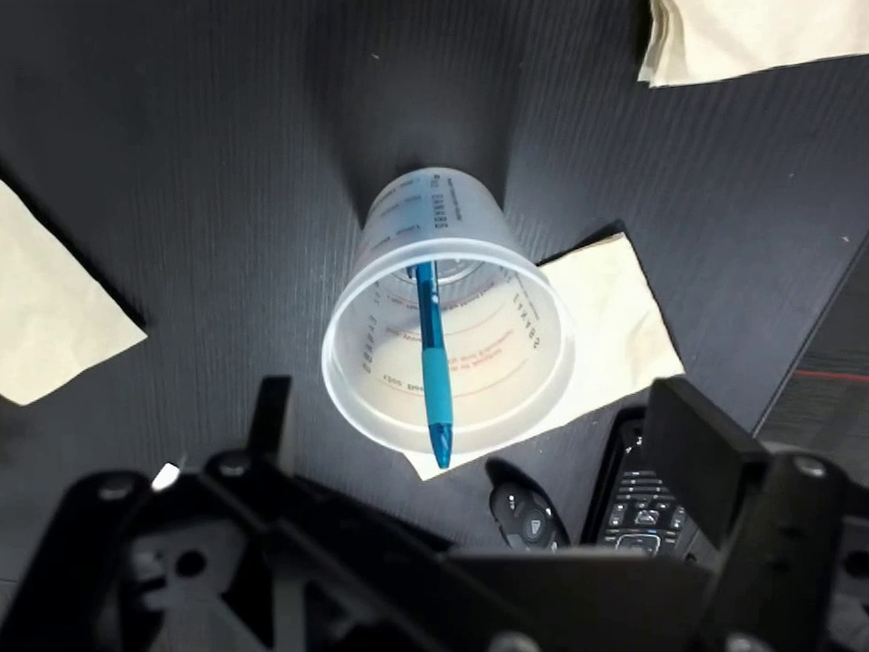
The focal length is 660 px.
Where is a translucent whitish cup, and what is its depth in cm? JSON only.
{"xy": [435, 220], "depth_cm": 25.0}
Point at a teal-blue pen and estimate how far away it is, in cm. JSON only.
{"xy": [435, 368], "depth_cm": 27.3}
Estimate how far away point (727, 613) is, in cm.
7.4
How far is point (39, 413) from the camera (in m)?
0.414
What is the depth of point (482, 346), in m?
0.305
